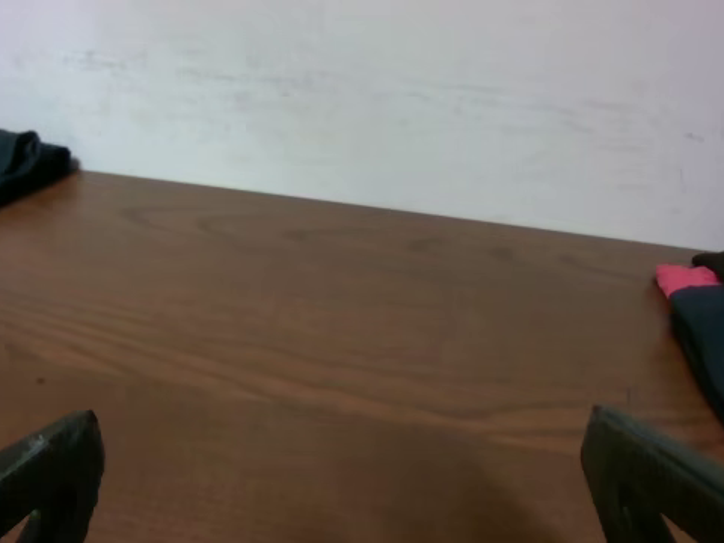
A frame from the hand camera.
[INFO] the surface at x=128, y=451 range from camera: 280 millimeters
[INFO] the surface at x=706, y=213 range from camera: 574 millimeters
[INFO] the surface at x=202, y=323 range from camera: 390 millimeters
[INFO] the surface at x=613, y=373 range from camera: 388 millimeters
